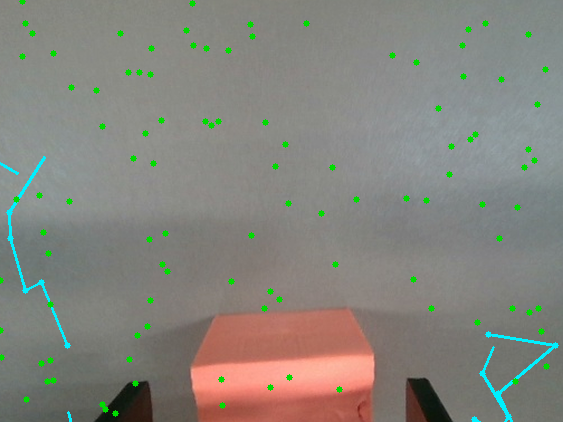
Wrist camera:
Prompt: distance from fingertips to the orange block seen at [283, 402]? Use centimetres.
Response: 2.2cm

